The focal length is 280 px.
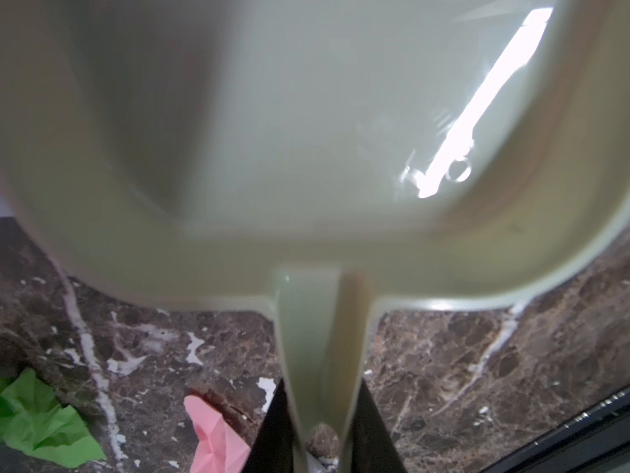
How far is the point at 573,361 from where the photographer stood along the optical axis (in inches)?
4.72

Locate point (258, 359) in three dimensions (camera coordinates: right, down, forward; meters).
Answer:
(-0.025, 0.051, 0.127)

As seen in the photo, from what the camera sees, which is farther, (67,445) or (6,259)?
(67,445)

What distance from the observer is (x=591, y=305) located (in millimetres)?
104

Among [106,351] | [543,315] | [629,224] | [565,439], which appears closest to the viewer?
[629,224]

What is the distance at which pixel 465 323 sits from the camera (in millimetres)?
112

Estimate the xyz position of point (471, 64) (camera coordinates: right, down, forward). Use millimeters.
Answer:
(36, -37, 63)

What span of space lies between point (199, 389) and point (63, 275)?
0.243ft

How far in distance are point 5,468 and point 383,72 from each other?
0.309 meters

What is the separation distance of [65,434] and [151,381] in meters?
0.057

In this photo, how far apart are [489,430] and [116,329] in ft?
0.609

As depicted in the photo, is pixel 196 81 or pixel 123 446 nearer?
pixel 196 81

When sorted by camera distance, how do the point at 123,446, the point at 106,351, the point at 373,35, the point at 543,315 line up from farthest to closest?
the point at 123,446, the point at 106,351, the point at 543,315, the point at 373,35

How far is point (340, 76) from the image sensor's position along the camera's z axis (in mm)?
66

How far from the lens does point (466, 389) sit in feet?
0.435

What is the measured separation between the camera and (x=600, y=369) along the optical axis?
0.122m

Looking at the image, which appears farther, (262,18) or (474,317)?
(474,317)

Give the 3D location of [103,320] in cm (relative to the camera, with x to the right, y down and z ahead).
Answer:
(-8.7, 3.2, 11.9)

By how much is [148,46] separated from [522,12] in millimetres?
84

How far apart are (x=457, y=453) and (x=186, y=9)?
21.9 cm

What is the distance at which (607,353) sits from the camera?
11.7cm

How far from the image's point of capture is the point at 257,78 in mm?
68

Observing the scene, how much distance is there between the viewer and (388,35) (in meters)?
0.062
